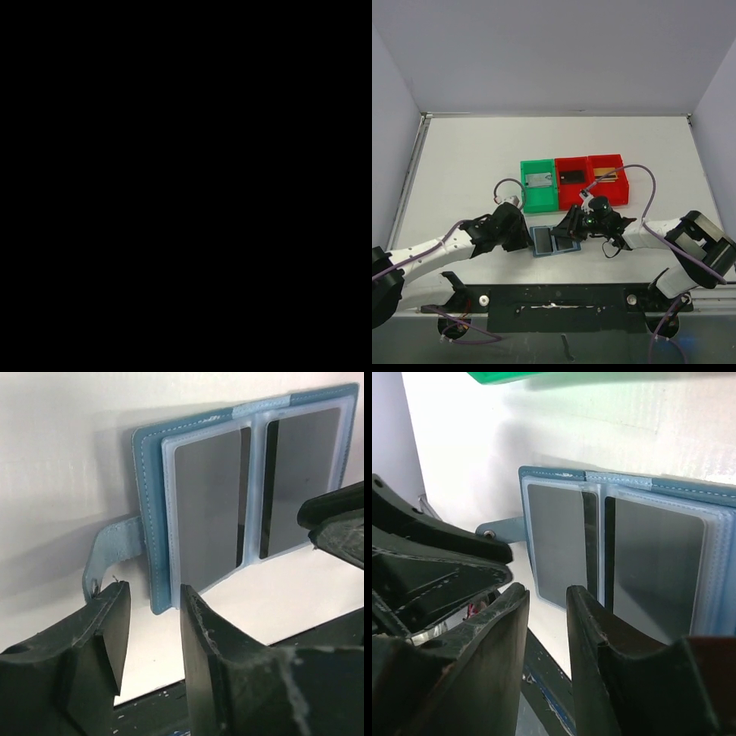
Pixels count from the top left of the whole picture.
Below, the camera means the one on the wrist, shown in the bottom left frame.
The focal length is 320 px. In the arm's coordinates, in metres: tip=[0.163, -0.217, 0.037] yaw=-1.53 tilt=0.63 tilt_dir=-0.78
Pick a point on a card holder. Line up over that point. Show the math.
Card holder: pixel (149, 518)
Going straight down, the gripper lands at: (133, 564)
Offset right in the image ≈ 0.003 m
Offset up in the image ≈ 0.031 m
Image right, in the arm's axes = (cos(yaw), sin(yaw)) = (cos(-1.53), sin(-1.53)) = (0.041, -0.999)
Image up, in the arm's axes = (-sin(yaw), cos(yaw)) = (0.999, 0.041)
Move = offset right × image right + offset up × image up = 0.003 × (0.041, -0.999) + 0.031 × (0.999, 0.041) = (0.031, -0.002) m
New position = tip + move = (0.163, -0.217) + (0.031, -0.002) = (0.194, -0.219) m
Distance to move = √(0.031² + (-0.002)²) = 0.031 m
Lined up already (within 0.02 m)? 0.031 ≥ 0.02, so no
